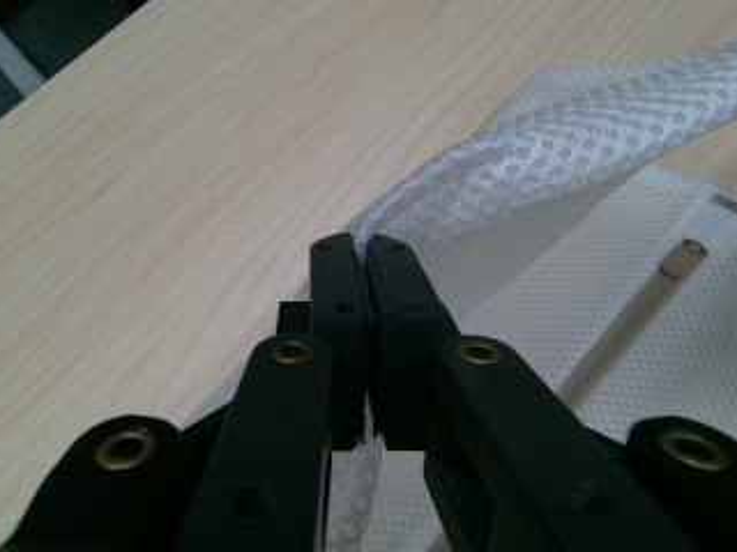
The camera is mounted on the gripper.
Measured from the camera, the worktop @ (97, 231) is 292 mm away.
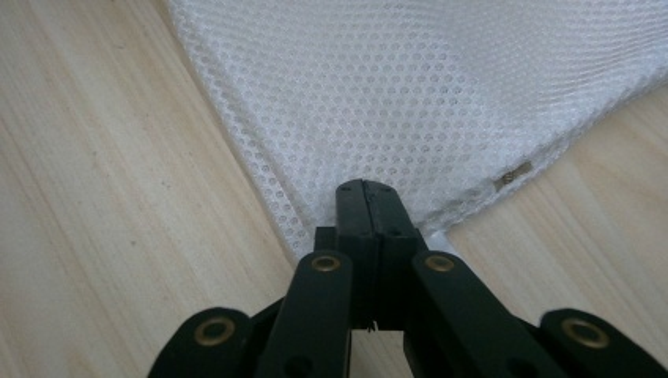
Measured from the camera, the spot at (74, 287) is 109 mm away.
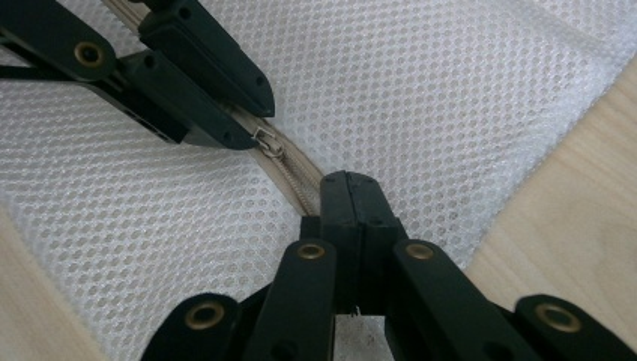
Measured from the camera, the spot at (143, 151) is 118 mm away.
